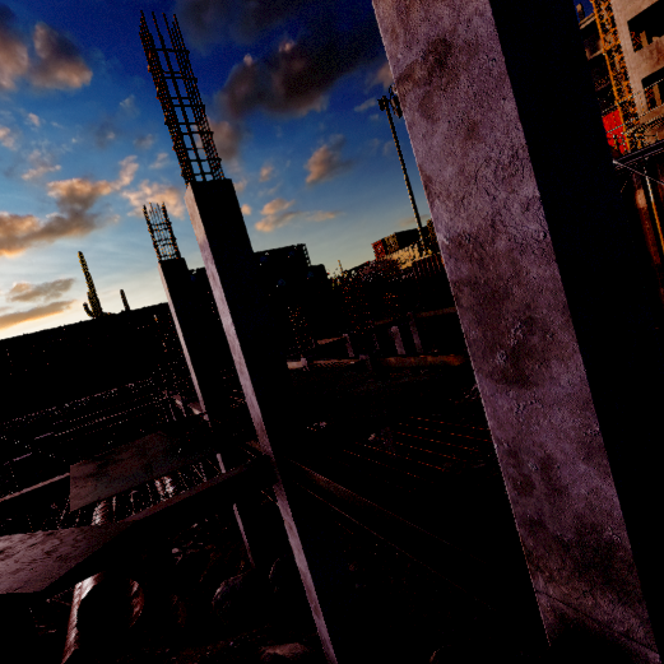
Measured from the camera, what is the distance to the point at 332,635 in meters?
6.29

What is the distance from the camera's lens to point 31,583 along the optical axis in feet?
14.9

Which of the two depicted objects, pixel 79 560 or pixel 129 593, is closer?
pixel 79 560

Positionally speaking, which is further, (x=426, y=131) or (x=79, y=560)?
(x=79, y=560)

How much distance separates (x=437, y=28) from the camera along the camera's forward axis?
5.58 feet

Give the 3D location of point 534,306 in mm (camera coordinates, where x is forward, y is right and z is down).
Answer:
(1677, 867, -111)

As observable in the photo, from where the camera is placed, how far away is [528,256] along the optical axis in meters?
1.64

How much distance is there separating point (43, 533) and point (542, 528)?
6.63 meters

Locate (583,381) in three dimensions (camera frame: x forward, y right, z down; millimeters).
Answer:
(1583, 1017, 199)

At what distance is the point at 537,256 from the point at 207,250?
5.27 meters

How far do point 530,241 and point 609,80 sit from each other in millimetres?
68951

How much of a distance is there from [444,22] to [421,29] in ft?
0.46

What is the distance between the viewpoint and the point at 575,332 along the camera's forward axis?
5.09 feet

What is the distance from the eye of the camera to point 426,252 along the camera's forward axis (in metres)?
28.0

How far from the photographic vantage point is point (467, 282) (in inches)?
77.3

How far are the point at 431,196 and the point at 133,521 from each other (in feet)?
17.7

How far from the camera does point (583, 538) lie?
5.90 feet

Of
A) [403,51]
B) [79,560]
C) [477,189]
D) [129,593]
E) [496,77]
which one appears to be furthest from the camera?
[129,593]

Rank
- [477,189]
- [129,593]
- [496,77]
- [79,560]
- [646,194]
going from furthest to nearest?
[129,593] → [646,194] → [79,560] → [477,189] → [496,77]

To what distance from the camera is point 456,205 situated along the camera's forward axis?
6.18ft

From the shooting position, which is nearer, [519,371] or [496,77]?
[496,77]

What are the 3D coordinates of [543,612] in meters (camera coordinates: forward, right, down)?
(2.16, 1.14, 1.51)

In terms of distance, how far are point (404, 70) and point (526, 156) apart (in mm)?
819
